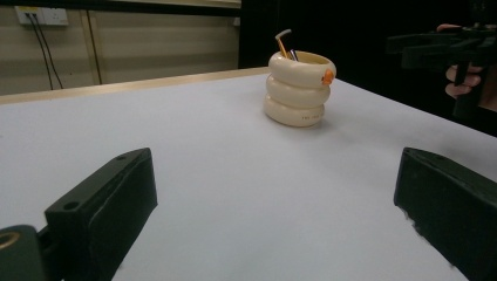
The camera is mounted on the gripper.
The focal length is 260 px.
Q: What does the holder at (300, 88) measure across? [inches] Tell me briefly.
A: To fit around the holder at (300, 88), the fingers should spread 3.8 inches.
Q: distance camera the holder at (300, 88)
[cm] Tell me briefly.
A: From the viewpoint of this photo, the holder at (300, 88) is 36.6 centimeters away.
